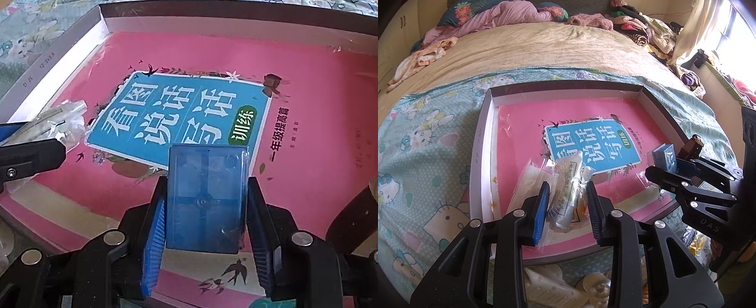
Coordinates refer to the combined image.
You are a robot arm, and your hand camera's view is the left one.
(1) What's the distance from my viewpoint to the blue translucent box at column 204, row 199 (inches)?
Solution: It's roughly 3.9 inches from the lens.
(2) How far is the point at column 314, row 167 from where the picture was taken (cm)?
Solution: 15.1 centimeters.
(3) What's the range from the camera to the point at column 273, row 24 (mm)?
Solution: Around 213 millimeters.
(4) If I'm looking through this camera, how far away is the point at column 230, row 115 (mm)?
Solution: It's 182 millimeters away.
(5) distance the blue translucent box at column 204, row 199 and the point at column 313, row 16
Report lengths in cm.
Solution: Straight line: 18.6 centimeters.
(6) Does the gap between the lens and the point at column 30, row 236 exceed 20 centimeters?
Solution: no
